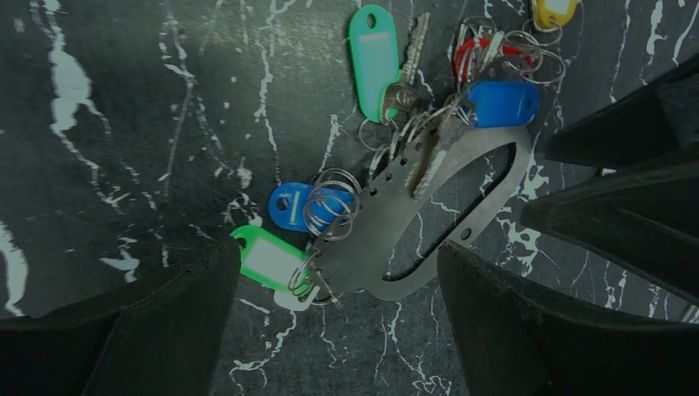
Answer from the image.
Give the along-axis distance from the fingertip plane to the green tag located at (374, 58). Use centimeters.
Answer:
6.3
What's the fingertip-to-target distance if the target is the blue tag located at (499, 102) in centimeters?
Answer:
10.5
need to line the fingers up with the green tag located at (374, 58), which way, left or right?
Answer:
right
